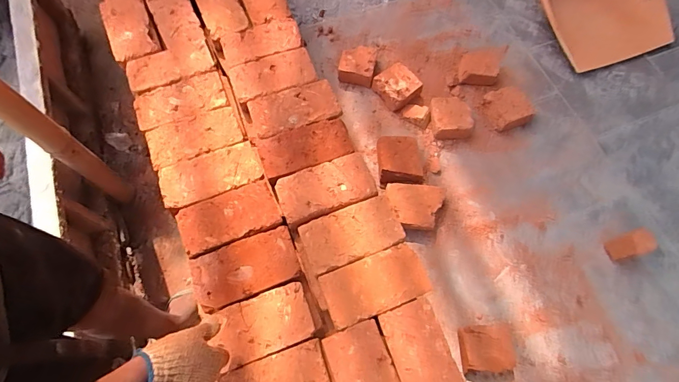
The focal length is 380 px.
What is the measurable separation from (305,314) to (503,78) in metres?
0.885

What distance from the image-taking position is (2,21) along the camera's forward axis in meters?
1.406

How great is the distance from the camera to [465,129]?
1001mm

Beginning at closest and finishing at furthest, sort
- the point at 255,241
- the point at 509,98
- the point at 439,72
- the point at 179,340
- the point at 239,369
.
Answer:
the point at 179,340 < the point at 239,369 < the point at 255,241 < the point at 509,98 < the point at 439,72

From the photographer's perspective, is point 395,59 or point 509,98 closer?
point 509,98

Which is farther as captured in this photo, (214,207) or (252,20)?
(252,20)

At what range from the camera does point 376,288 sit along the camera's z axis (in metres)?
0.713

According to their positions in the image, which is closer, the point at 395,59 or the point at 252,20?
the point at 252,20

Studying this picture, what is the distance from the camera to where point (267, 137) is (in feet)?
2.748

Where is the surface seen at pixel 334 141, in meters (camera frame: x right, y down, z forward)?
(-0.010, -0.106, 0.829)

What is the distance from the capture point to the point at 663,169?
3.275ft

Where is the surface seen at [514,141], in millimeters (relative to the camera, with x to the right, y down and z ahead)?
(473, -134, 1040)

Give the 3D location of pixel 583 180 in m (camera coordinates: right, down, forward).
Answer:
(0.631, -0.028, 0.996)

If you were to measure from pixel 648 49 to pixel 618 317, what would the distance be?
0.805 meters

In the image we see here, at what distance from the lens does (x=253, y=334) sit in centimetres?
69.2

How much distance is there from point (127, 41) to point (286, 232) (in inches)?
23.64

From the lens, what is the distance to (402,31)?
3.905 ft

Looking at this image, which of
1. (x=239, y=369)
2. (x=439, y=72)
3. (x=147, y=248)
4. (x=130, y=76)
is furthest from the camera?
(x=147, y=248)

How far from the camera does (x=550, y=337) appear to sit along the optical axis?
33.35 inches

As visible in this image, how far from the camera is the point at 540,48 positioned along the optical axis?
1.154m

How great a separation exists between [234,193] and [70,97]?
890 mm

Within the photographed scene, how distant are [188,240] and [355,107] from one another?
57.8 centimetres

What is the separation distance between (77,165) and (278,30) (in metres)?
0.658
